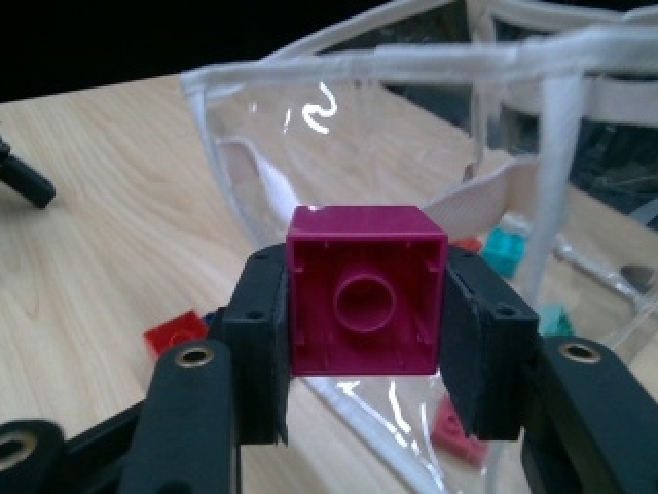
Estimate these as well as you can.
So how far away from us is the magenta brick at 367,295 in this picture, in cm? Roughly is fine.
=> About 9 cm from the camera.
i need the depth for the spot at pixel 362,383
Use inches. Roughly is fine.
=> I'd estimate 10 in.
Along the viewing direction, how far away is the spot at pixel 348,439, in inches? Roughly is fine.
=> Maybe 9 in.
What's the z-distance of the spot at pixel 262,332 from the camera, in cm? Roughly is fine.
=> 7 cm.
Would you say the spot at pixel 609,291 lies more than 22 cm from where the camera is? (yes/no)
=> Yes
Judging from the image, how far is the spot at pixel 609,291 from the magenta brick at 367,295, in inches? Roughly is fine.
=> The distance is about 13 in.
